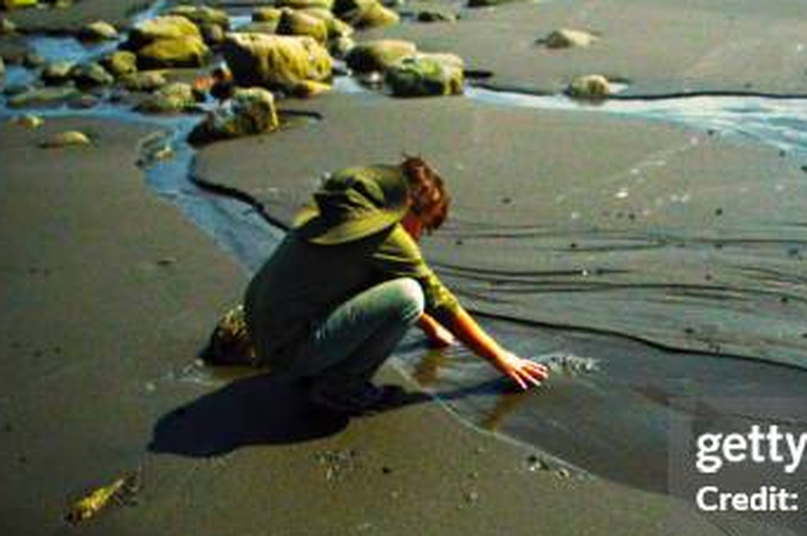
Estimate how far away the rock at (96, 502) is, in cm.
409.4
